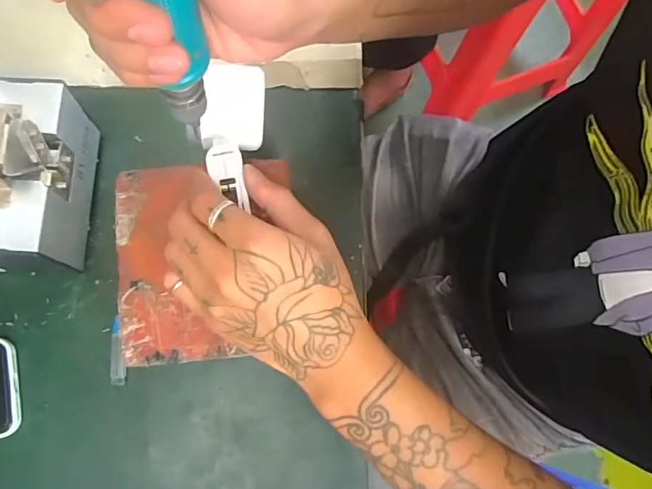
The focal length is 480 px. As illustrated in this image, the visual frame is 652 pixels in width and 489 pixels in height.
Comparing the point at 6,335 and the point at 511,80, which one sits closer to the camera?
the point at 6,335

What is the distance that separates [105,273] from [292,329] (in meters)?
0.186

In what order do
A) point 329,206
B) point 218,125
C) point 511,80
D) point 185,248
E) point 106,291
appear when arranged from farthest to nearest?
point 511,80
point 329,206
point 106,291
point 218,125
point 185,248

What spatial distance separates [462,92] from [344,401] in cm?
98.4

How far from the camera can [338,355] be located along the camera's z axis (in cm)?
27.8

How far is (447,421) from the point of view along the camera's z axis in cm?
28.6

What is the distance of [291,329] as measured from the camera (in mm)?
272

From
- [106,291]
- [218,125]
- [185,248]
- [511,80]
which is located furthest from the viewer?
[511,80]

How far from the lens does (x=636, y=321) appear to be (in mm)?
263

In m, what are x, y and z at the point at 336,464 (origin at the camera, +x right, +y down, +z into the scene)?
(0.007, 0.165, 0.354)

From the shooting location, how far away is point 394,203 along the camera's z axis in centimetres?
56.9

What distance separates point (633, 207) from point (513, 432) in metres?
0.324

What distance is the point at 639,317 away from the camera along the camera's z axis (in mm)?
261

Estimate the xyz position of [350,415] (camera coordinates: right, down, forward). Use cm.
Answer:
(1.4, 10.1, 28.3)

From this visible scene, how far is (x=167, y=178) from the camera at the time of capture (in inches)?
13.72

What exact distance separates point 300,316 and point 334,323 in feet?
0.071

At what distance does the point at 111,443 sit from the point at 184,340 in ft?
0.350

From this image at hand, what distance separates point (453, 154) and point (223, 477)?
40.5cm

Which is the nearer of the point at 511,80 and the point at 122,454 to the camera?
the point at 122,454

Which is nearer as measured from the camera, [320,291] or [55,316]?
[320,291]

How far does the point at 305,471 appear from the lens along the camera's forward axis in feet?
1.157

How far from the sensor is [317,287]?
0.274m

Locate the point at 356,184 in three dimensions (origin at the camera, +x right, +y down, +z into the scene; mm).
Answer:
(27, -54, 445)
